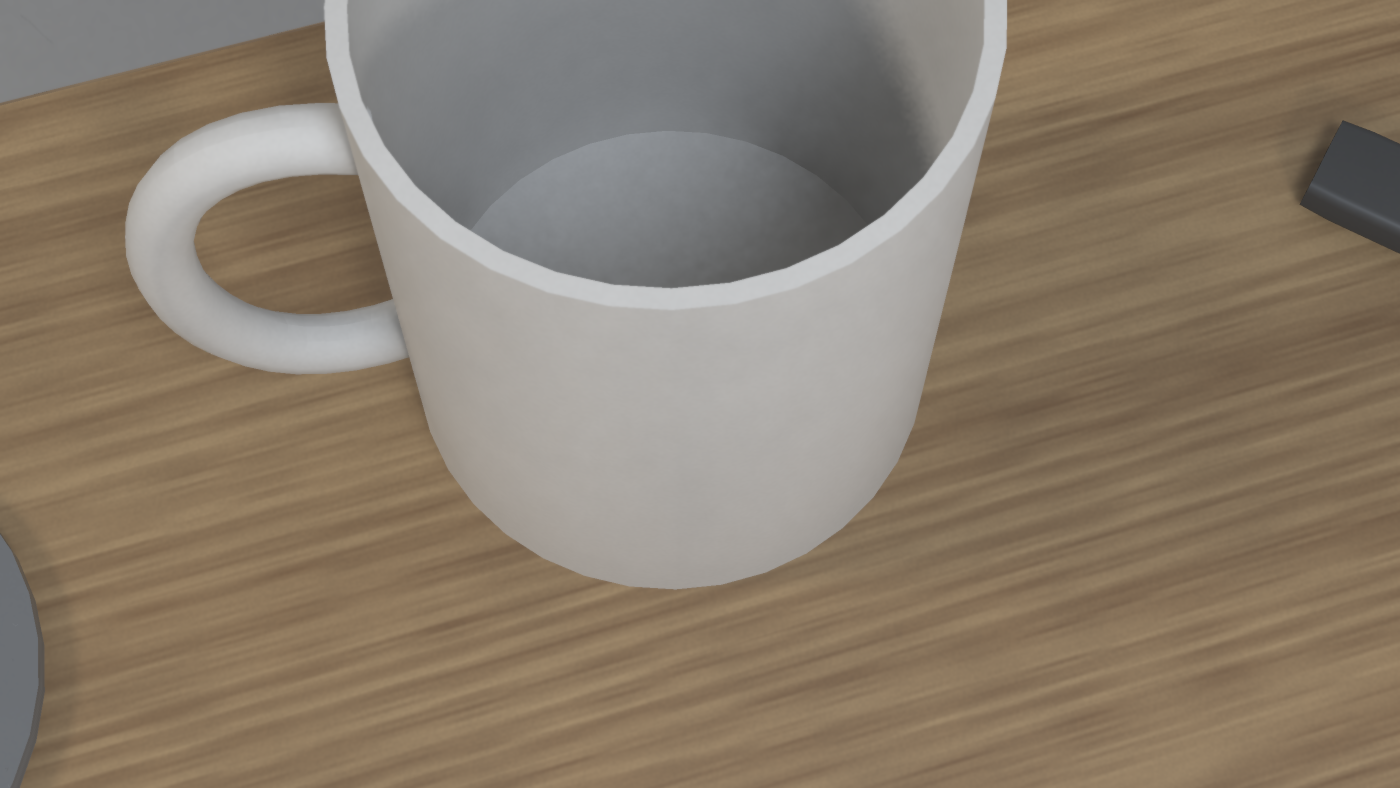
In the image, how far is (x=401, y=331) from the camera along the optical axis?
0.358 m

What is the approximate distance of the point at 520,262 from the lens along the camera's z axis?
0.903 feet

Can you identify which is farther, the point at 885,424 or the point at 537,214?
the point at 537,214

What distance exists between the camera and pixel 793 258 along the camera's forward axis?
39.5 cm

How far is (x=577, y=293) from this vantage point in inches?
10.77

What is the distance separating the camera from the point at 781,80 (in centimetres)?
38.0

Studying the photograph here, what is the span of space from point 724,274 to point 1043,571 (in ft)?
0.253

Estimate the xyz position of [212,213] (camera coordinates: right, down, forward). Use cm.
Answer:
(-8.9, -3.3, 40.2)

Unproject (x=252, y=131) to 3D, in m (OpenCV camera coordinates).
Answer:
(-0.061, -0.036, 0.299)

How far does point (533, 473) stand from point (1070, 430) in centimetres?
10.3

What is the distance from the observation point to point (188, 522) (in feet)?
1.240

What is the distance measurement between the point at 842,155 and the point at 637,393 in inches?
4.13

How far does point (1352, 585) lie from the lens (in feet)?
1.230

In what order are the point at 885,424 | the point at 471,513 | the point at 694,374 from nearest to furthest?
1. the point at 694,374
2. the point at 885,424
3. the point at 471,513

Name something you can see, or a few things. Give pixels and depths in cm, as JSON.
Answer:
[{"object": "mug", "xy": [627, 194], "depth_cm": 40.0}]

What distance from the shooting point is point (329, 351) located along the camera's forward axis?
35.9 centimetres

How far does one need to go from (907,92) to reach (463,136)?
0.076 m

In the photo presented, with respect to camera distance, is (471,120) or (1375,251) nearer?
(471,120)
